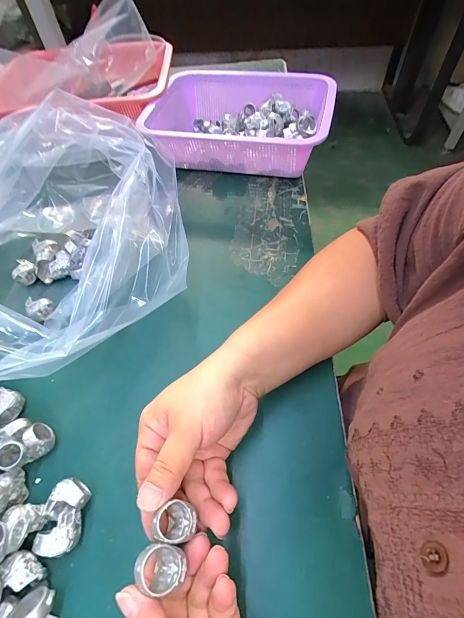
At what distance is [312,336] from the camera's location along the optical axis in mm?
272

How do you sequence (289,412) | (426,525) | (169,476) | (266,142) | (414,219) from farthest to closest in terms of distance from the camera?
(266,142)
(289,412)
(414,219)
(169,476)
(426,525)

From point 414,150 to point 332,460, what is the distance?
2126 millimetres

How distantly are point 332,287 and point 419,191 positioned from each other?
0.10m

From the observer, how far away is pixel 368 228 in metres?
0.31

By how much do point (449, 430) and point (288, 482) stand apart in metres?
0.14

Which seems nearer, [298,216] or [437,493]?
[437,493]

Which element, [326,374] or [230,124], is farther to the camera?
[230,124]

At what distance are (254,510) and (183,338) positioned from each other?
17.2 cm

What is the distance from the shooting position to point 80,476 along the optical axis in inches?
11.08

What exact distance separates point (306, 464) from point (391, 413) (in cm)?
9.7

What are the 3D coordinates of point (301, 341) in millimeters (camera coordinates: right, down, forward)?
(57, 27, 268)

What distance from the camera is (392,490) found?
186 mm

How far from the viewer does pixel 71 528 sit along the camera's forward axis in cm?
24.6

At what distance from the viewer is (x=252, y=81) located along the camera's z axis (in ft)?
1.67

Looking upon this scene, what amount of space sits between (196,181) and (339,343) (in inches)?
13.01

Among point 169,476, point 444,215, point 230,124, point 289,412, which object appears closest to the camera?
point 169,476

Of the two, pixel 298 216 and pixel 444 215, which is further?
pixel 298 216

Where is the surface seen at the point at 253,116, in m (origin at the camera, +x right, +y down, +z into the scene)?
(0.031, -0.282, 0.477)

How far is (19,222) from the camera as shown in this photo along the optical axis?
1.350 feet

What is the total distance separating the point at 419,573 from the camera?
159 millimetres

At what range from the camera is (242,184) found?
47.8 centimetres

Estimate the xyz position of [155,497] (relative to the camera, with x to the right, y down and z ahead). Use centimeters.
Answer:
(-4.7, 11.7, 20.1)
